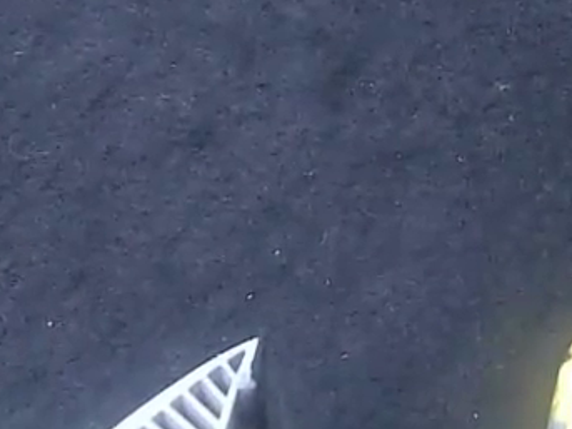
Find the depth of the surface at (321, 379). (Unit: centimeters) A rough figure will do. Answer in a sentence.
The surface at (321, 379) has a depth from the camera of 19 centimeters.
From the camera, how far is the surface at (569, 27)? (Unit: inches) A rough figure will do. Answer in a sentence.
The surface at (569, 27) appears at a camera distance of 9 inches.
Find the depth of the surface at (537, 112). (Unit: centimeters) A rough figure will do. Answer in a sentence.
The distance between the lens and the surface at (537, 112) is 22 centimeters.
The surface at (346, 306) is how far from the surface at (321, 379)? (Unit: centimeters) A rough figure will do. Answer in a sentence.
The segment joining the surface at (321, 379) and the surface at (346, 306) has a length of 2 centimeters.
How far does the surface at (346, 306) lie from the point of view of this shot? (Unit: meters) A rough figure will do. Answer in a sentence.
Measured from the camera, the surface at (346, 306) is 0.19 meters away.
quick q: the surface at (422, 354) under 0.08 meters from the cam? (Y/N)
N
